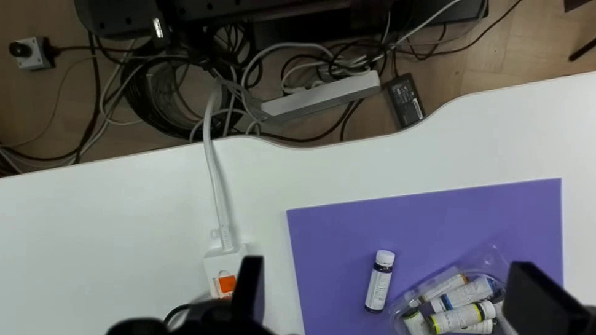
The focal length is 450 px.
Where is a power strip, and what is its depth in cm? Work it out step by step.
Pixel: (286, 108)
Endpoints: (267, 114), (380, 80)
Apparent span = √((380 - 267)² + (114 - 80)²) = 118 px
Actual span ≈ 31.1 cm
Depth = focal length · actual span / apparent span = 450 · 31.1 / 118 = 118.6 cm
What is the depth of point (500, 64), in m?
1.196
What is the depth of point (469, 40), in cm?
118.8
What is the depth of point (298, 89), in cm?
123.2
